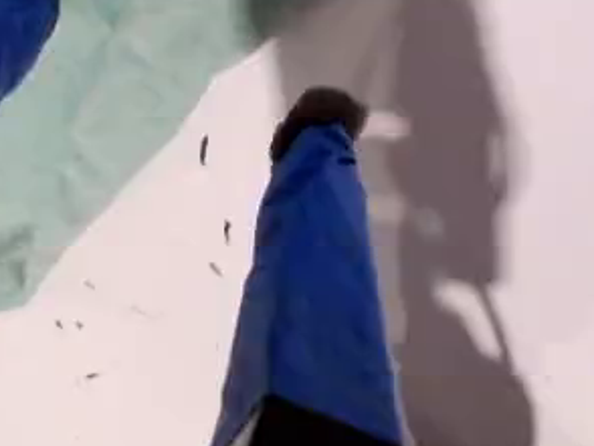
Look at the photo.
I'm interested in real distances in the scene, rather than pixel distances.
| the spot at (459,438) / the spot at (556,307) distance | 0.064 metres |
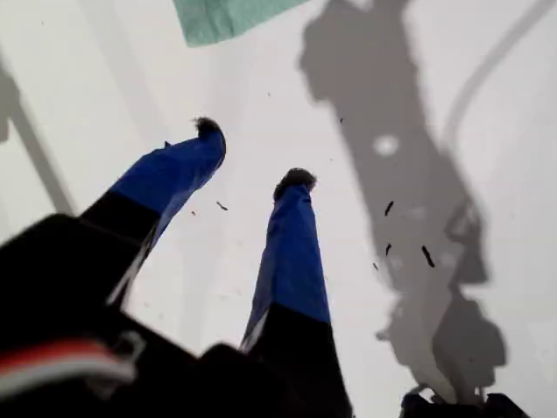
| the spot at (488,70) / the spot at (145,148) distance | 0.255 metres |
